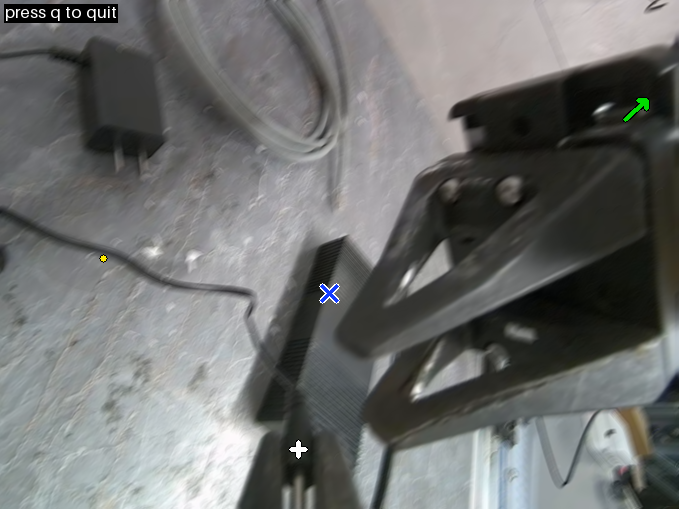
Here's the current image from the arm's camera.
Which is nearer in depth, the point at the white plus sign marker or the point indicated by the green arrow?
the point at the white plus sign marker

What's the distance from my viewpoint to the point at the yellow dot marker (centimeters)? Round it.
18 cm

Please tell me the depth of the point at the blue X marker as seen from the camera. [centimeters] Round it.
27 cm

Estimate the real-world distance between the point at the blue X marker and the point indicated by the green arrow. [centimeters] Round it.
20 cm

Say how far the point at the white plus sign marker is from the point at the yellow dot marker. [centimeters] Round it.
15 cm

